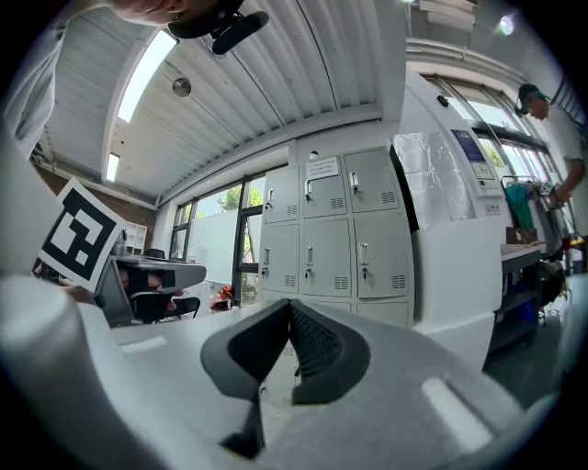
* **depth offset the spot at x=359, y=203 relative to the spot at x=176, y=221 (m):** -2.51
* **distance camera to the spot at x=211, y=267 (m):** 2.22
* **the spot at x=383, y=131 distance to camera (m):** 1.14
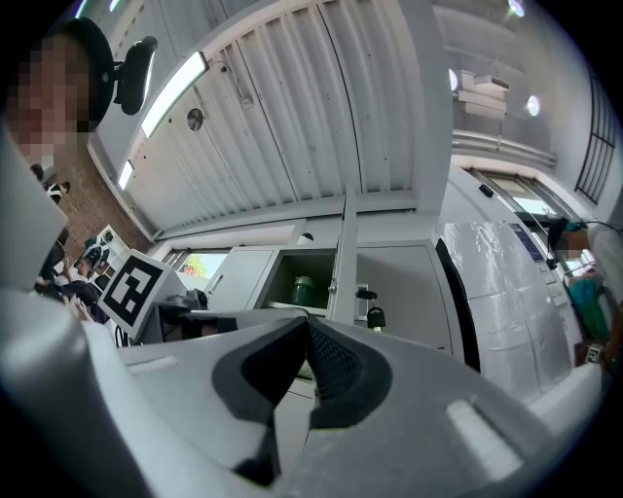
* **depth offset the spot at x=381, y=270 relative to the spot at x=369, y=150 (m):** -0.68
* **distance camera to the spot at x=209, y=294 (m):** 0.54
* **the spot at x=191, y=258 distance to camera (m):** 2.50
